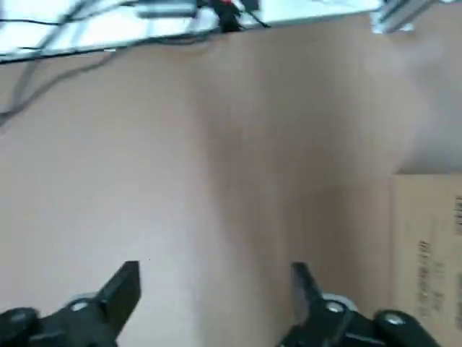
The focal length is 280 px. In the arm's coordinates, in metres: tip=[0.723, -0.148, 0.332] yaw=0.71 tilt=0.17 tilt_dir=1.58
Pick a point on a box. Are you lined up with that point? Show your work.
Box: at (427, 209)
Where the gripper would land: (209, 207)
Error right in the image ≈ 0.353 m
Error up in the image ≈ -0.001 m
Image right, in the arm's axes = (cos(yaw), sin(yaw)) = (cos(0.71), sin(0.71)) = (0.758, 0.652)
Image up, in the arm's axes = (-sin(yaw), cos(yaw)) = (-0.652, 0.758)
Move = error right · image right + error up · image up = 0.353 · (0.758, 0.652) + (-0.001) · (-0.652, 0.758) = (0.268, 0.229) m
Goal = tip + move = (0.723, -0.148) + (0.268, 0.229) = (0.991, 0.081) m
Distance to move = √(0.268² + 0.229²) = 0.353 m
Lined up (within 0.02 m)? 0.353 ≥ 0.02, so no
